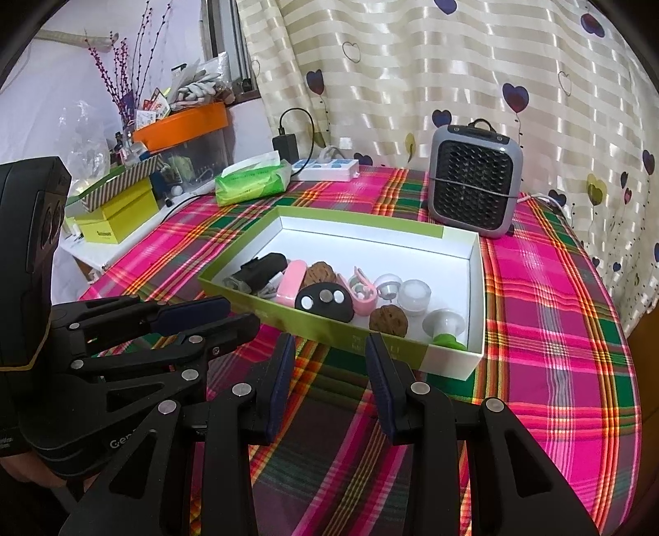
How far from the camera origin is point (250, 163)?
0.414 metres

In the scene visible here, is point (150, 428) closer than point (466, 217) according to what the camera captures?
Yes

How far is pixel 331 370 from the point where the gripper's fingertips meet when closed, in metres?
0.054

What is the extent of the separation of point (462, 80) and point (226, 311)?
53.7 centimetres

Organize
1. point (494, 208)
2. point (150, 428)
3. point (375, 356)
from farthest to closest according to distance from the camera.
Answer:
1. point (494, 208)
2. point (375, 356)
3. point (150, 428)

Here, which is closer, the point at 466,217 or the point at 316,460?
the point at 316,460

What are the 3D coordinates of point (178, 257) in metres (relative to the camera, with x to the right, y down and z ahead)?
(-0.213, -0.028, 0.317)

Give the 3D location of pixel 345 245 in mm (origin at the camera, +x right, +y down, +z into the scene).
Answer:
(19, -35, 285)

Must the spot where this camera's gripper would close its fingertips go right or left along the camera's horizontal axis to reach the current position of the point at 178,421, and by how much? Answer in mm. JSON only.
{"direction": "left", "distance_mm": 47}

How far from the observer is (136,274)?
299mm

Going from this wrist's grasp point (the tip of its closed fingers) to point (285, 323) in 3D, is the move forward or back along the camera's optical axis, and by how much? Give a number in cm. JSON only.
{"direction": "forward", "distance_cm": 6.3}

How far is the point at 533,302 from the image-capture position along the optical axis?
0.190 meters

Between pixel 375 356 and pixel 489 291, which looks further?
pixel 489 291

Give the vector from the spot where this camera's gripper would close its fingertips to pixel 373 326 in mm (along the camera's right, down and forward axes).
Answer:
(32, -1, 51)

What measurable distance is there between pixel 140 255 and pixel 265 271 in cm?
28.3

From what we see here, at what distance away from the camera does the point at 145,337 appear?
20.8 centimetres

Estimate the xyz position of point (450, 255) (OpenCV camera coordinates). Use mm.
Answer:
(132, -23, 252)

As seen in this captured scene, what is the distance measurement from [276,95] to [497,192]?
0.523 m

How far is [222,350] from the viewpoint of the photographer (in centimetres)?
11.9

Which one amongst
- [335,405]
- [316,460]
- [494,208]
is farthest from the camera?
[494,208]

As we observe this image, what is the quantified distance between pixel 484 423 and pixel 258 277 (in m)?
0.203

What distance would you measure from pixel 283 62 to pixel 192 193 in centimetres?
38.7

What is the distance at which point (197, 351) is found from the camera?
3.87 inches

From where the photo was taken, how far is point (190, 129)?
18.37 inches

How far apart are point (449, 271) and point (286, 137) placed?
0.419 m

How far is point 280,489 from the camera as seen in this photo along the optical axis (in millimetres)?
110

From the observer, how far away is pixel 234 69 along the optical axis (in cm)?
52.9
